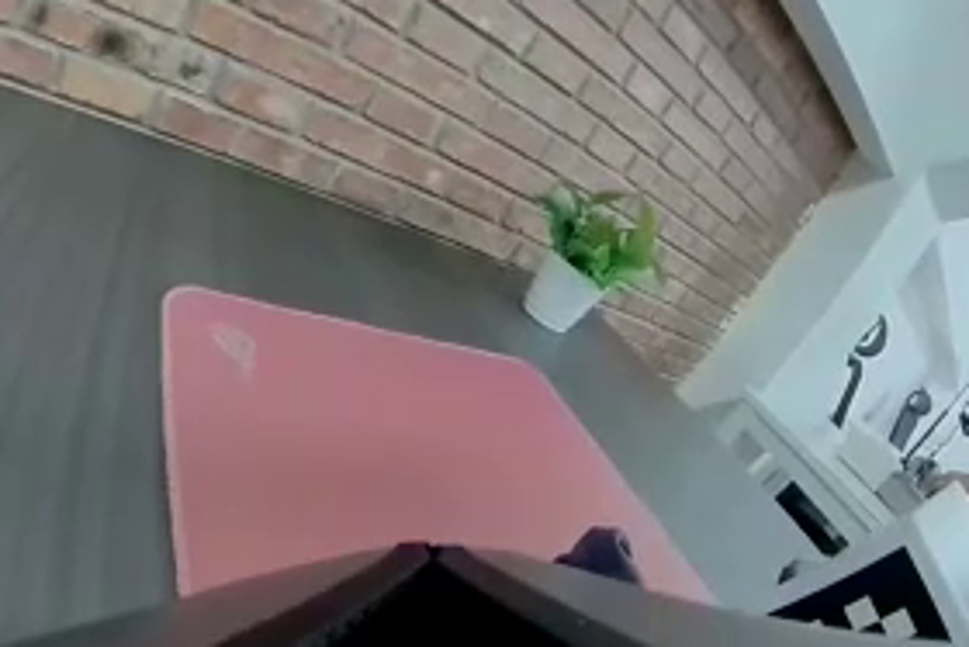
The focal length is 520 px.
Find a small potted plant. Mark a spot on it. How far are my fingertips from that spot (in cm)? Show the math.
Where the fingertips would meet: at (466, 539), depth ≈ 11.0 cm
Small potted plant: at (603, 233), depth ≈ 71.0 cm
Ahead = object depth - fingertip depth = 71.0 - 11.0 = 60.0 cm
Right of the fingertips ≈ 23.6 cm
Down from the fingertips ≈ -14.8 cm
Total distance = √(ahead² + right² + down²) = √(60.0² + 23.6² + (-14.8)²) = 66.2 cm
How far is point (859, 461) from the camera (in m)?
1.094
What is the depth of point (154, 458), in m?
0.241
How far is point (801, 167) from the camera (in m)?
1.105
